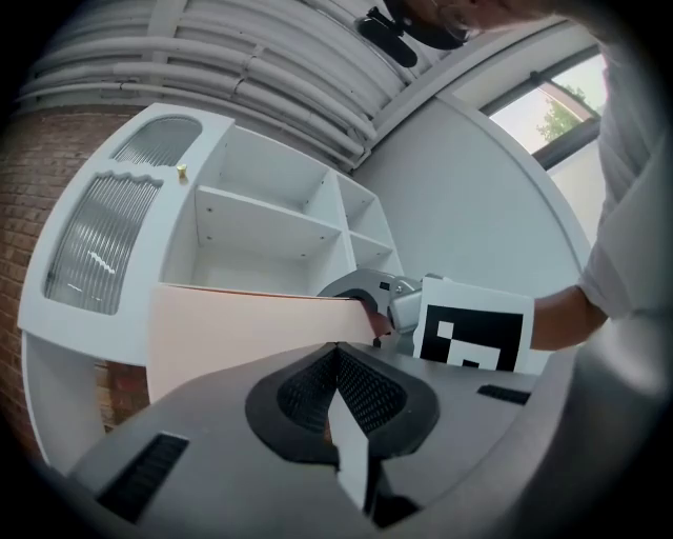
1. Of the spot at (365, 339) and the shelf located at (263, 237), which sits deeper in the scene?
the shelf located at (263, 237)
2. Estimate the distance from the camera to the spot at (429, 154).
0.876 metres
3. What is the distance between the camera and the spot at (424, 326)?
0.085 metres
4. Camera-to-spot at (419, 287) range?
0.109 metres
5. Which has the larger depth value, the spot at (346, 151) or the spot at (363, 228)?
the spot at (346, 151)
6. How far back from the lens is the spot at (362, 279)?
0.161 metres
